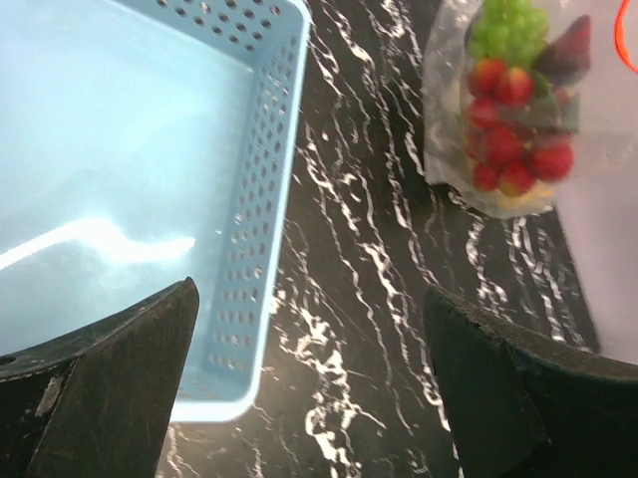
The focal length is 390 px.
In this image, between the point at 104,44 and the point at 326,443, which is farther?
the point at 326,443

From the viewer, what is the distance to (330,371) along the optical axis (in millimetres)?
353

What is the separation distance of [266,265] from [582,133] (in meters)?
0.277

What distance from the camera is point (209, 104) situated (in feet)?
1.070

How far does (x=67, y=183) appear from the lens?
0.262 metres

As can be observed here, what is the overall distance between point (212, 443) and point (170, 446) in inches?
1.21

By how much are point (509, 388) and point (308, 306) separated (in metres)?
0.275

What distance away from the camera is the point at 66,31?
274 millimetres

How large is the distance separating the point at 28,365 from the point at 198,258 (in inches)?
9.44

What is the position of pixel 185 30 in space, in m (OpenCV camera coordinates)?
(-0.103, -0.173, 0.317)

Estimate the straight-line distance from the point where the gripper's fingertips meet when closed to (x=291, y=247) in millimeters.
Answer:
202

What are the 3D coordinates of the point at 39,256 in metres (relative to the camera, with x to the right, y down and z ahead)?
(-0.175, 0.010, 0.247)

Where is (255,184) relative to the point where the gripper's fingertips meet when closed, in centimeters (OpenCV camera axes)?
(-4.0, -6.1, 14.1)

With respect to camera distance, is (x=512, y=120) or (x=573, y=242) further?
(x=573, y=242)

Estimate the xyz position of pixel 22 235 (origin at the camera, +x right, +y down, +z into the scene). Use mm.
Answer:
(-183, -4, 244)

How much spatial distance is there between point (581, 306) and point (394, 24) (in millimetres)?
521

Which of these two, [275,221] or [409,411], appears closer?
[275,221]

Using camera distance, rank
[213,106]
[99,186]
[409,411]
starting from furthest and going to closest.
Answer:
[409,411] → [213,106] → [99,186]

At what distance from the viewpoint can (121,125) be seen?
0.285 meters

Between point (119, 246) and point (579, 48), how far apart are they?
0.369 m

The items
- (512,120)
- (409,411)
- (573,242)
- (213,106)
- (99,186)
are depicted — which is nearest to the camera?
(99,186)

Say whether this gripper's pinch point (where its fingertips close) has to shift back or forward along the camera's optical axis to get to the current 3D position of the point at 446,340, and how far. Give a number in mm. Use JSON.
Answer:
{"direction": "back", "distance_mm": 30}

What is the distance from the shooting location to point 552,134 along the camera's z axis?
1.097 ft

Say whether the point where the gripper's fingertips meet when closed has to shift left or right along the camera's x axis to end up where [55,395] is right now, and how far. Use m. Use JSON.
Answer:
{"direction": "left", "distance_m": 0.043}

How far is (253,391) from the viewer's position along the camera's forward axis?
0.226 m

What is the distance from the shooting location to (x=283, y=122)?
0.273 meters

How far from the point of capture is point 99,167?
10.77 inches
